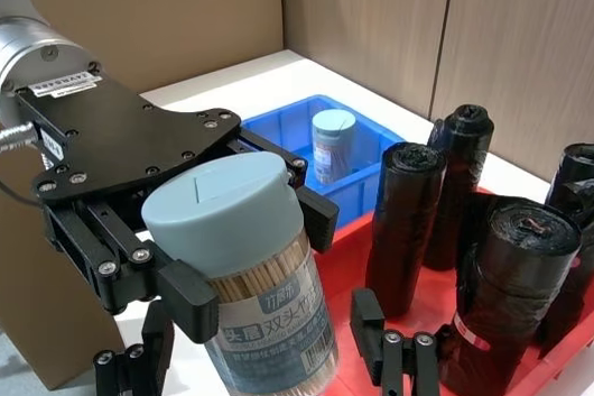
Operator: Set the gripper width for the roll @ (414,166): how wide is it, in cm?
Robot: 4.0 cm.
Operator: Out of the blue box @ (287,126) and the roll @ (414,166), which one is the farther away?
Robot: The blue box.
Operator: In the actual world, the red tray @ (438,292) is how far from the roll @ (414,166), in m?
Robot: 0.174 m.
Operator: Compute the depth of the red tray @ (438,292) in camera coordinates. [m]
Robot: 0.408 m.
